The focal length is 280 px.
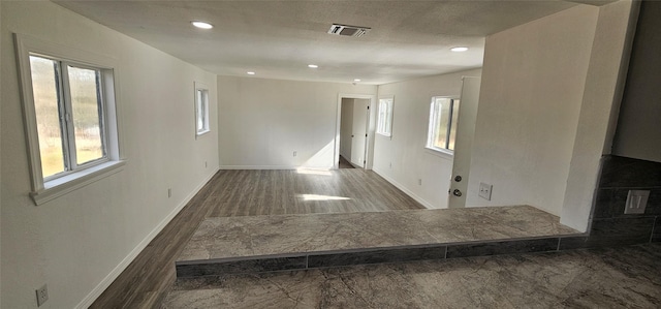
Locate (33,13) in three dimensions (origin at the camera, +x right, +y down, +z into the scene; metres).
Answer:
(-1.74, -0.82, 1.65)

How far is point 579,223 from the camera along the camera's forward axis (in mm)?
1473

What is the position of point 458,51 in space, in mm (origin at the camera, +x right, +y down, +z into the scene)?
(1243, -1007, 2744)

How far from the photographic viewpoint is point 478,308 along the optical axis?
3.26 ft

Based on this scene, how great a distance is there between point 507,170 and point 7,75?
3.07m

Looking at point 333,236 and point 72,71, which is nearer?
point 333,236

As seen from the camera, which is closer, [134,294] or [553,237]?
[553,237]

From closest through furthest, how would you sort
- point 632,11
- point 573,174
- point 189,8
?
point 632,11 → point 573,174 → point 189,8

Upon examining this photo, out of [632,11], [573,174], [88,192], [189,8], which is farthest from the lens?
[88,192]

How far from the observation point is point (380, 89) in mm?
7152

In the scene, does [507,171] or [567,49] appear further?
[507,171]

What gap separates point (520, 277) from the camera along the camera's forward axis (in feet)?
3.89

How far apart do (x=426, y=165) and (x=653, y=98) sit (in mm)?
3717

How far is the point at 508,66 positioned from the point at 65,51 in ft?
10.1

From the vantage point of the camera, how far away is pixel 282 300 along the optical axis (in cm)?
98

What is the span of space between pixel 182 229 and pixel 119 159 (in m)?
1.32

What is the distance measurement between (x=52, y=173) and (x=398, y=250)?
7.62 feet

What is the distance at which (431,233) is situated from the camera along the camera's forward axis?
1376mm

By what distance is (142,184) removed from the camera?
9.95ft

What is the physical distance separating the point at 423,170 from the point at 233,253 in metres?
4.32

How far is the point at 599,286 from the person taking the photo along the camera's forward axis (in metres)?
1.14

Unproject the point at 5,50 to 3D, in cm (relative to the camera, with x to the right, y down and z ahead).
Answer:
(-169, -54, 146)

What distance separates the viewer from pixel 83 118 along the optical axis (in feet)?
7.30
